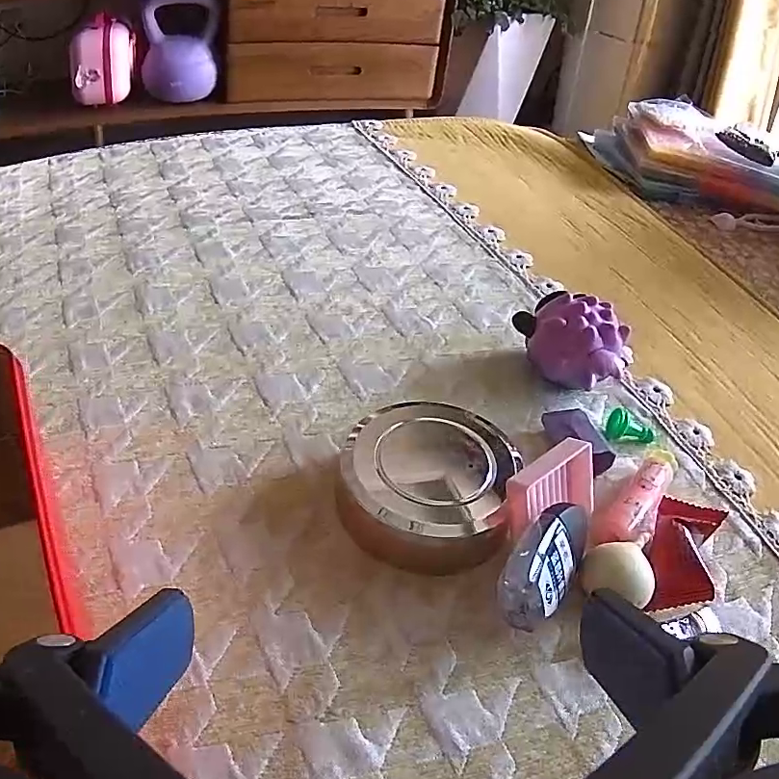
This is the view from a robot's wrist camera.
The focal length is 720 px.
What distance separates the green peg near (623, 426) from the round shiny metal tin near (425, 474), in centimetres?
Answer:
roughly 11.5 centimetres
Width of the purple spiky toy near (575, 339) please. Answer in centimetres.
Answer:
4.9 centimetres or so.
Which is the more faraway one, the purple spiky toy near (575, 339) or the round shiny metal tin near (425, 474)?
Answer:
I think the purple spiky toy.
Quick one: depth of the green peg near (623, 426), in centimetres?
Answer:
The green peg near (623, 426) sits about 34.1 centimetres away.
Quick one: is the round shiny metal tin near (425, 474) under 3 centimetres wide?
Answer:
Nope
